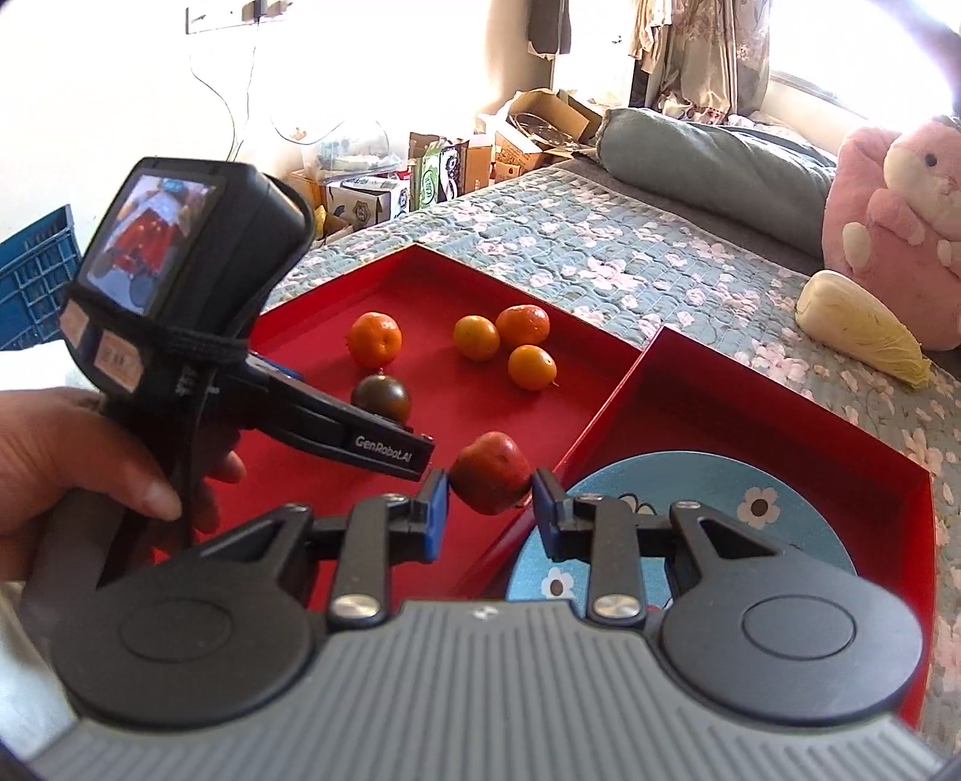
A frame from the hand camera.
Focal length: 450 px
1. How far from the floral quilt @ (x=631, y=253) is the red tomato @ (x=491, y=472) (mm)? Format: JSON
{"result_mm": 452}
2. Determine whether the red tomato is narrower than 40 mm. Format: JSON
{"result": true}
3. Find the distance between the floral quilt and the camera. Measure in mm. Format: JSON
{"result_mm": 516}
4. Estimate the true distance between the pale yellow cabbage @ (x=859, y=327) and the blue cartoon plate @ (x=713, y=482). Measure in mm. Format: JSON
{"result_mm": 328}
